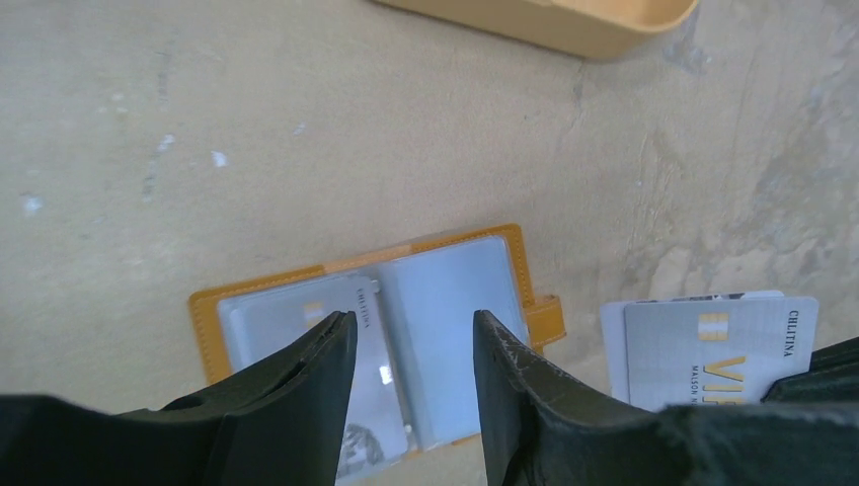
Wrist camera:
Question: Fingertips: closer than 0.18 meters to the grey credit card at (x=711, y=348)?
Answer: Yes.

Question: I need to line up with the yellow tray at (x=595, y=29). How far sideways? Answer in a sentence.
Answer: The TCP must translate sideways to align with the yellow tray, by 0.083 meters right.

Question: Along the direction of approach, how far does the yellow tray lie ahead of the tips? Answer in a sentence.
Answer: Ignoring sideways offset, the yellow tray is ahead of the fingertips along the gripper's pointing direction by 0.132 meters.

